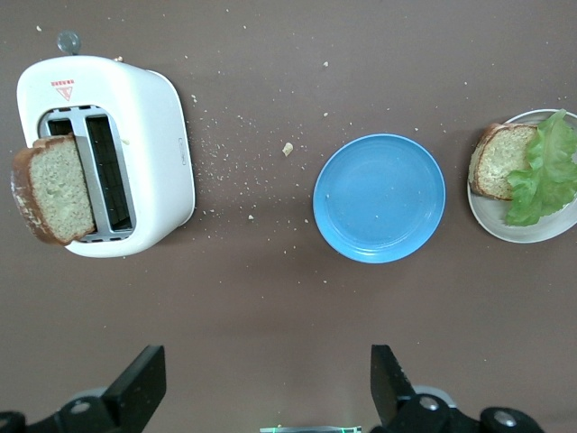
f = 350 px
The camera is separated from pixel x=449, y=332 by 60.4 cm.
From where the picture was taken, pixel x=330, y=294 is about 59.0 cm away.
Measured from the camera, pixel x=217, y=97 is 51.0 cm away.
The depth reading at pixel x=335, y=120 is 51.6 cm.
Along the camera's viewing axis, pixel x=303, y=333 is 61.1 cm out.
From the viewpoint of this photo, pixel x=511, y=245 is 56.1 cm away.
